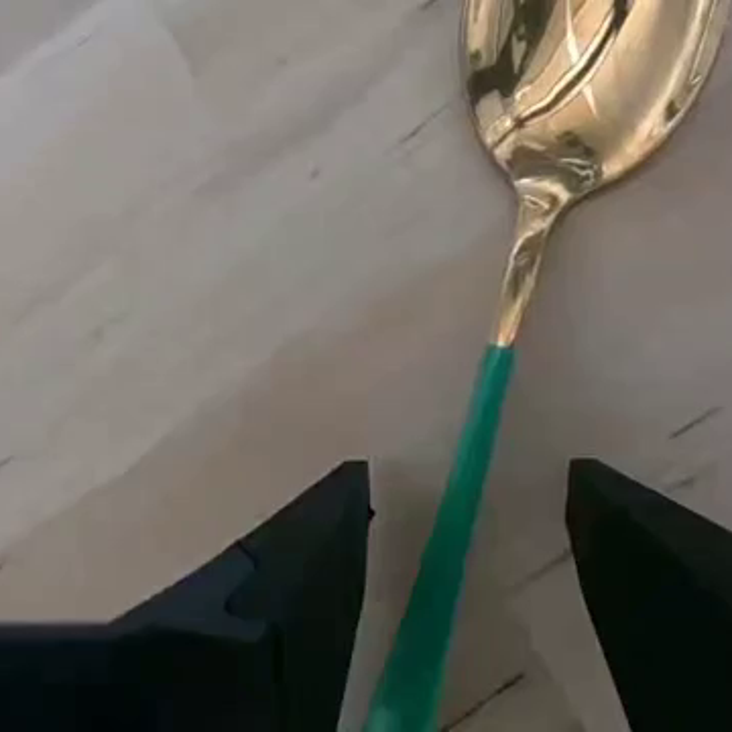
For a viewer looking at a mirror reflection of this photo, which item sits on the right-hand side, the gold spoon @ x=576, y=102 or the teal handle @ x=466, y=458?
The teal handle
In a horizontally flipped copy of this photo, is the gold spoon @ x=576, y=102 to the right or left of the teal handle @ x=466, y=458?
Left
